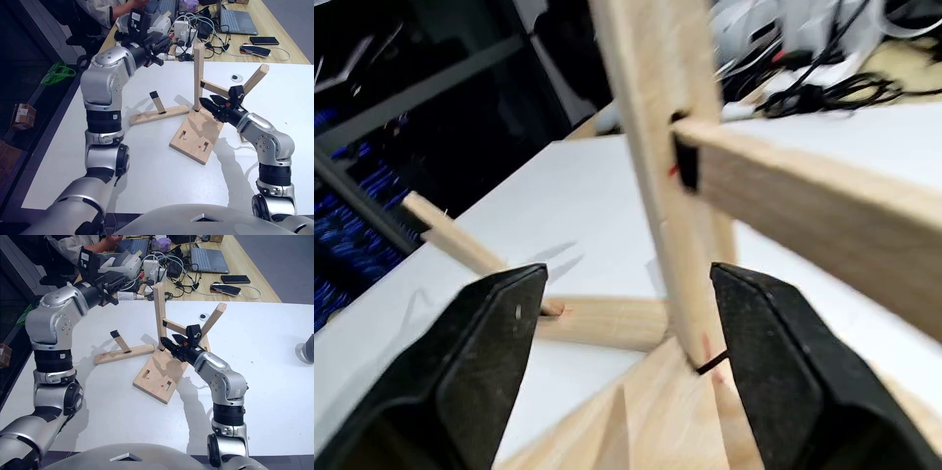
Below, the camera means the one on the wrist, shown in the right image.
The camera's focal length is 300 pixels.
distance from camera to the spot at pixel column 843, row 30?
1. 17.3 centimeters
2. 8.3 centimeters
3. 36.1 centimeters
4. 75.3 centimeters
3
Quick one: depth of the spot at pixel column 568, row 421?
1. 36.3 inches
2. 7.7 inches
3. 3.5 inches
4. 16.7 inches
2
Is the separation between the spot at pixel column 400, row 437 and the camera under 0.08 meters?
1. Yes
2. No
1
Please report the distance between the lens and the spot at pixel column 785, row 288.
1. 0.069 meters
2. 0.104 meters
1
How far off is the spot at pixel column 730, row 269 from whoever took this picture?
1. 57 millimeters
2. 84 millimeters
2
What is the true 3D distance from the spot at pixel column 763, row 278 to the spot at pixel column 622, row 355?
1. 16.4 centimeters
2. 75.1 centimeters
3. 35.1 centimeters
1
